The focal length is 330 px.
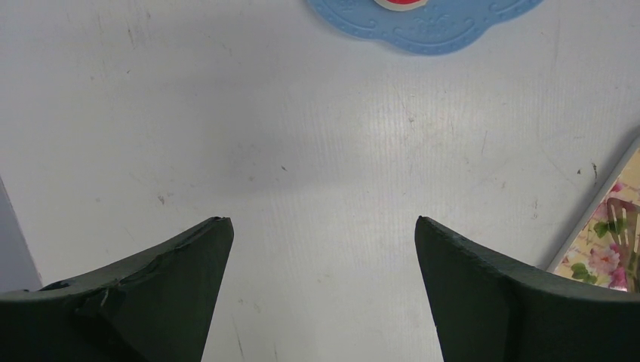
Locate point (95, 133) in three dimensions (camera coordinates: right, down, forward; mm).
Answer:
(-231, -51, 326)

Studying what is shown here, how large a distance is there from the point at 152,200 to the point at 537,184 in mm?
404

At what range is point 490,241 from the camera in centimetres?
35.6

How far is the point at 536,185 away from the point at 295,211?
0.833ft

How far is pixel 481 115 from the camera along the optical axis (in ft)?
1.050

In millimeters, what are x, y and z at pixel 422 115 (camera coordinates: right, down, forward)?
(95, -68, 320)

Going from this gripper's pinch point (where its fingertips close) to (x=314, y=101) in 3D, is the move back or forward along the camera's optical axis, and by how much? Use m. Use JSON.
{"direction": "forward", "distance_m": 0.167}

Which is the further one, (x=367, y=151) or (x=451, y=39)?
(x=367, y=151)

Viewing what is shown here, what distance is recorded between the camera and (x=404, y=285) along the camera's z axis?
0.370m

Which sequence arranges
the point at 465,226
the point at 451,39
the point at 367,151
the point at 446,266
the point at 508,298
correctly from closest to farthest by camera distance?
the point at 508,298 < the point at 446,266 < the point at 451,39 < the point at 367,151 < the point at 465,226

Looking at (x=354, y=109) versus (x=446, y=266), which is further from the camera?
(x=354, y=109)

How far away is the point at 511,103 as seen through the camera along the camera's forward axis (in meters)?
0.317

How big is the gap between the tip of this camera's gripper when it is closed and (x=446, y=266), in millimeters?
59

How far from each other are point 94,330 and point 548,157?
1.268 feet

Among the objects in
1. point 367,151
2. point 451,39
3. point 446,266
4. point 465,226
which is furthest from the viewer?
point 465,226

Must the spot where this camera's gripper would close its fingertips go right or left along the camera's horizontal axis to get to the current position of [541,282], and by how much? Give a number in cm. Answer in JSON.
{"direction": "right", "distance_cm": 5.2}

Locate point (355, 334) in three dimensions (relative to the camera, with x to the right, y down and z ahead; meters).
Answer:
(0.036, 0.178, 0.388)

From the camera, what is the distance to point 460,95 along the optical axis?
1.033 feet

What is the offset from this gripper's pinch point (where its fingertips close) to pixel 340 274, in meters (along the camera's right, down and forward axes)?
(0.020, 0.082, 0.217)

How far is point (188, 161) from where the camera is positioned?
1.093 ft

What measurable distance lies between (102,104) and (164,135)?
0.215ft

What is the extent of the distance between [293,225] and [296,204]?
0.082 feet

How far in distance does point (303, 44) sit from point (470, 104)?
0.170 meters

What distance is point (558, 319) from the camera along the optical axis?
57mm

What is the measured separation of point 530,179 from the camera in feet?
1.107

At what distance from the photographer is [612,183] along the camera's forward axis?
0.328 meters
